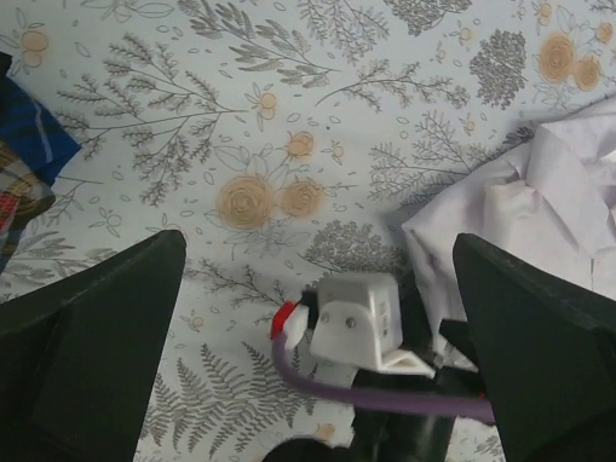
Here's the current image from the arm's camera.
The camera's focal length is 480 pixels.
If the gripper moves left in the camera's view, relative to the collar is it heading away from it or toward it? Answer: Away from it
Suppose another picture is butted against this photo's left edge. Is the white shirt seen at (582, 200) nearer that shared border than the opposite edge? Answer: No
